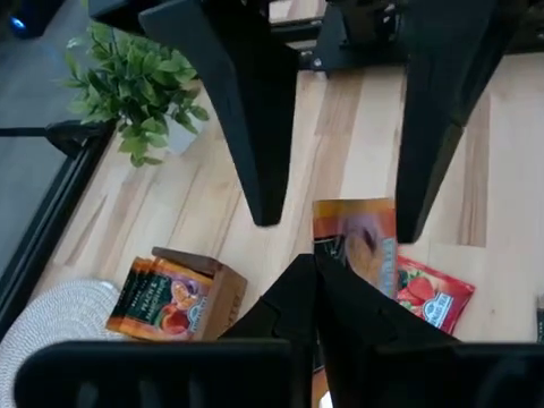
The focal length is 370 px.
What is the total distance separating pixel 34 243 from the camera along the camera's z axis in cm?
47.5

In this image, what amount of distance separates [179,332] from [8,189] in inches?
91.02

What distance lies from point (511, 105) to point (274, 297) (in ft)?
1.21

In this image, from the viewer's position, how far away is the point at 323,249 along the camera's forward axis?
113 millimetres

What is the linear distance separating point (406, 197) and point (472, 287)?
234 millimetres

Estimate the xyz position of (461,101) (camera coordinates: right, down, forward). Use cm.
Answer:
(4.6, -2.5, 8.7)

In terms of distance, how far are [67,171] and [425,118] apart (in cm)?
56.0

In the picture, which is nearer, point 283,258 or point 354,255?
point 354,255

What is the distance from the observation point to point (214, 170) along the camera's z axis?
1.454 ft

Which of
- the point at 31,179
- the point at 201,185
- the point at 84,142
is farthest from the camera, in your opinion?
the point at 31,179

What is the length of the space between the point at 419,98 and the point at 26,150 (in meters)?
2.67

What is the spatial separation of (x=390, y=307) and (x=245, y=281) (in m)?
0.29

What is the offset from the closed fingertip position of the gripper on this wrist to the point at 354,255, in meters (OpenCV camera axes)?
(0.013, -0.003, 0.009)

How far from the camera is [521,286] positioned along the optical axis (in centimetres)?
27.0

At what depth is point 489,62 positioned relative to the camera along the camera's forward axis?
9.3cm

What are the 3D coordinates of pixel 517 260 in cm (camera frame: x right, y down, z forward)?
(19.2, 4.4, 28.0)

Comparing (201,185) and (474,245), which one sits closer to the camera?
(474,245)

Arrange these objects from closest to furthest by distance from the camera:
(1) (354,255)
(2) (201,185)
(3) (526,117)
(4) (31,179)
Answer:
1. (1) (354,255)
2. (3) (526,117)
3. (2) (201,185)
4. (4) (31,179)

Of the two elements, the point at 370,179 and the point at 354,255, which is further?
the point at 370,179

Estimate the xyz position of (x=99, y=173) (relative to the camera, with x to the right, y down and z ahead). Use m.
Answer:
(-0.242, -0.042, 0.521)

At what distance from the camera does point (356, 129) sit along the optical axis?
396 mm

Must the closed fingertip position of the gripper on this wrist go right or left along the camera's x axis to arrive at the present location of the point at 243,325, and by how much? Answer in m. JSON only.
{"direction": "left", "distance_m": 0.018}

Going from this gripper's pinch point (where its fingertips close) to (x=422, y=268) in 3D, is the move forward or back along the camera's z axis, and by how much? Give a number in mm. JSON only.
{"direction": "forward", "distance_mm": 192}

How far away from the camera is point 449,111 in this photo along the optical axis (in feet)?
0.27

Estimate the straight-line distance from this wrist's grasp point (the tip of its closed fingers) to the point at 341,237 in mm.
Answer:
15

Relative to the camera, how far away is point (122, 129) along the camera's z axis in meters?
0.40

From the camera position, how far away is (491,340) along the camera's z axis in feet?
0.86
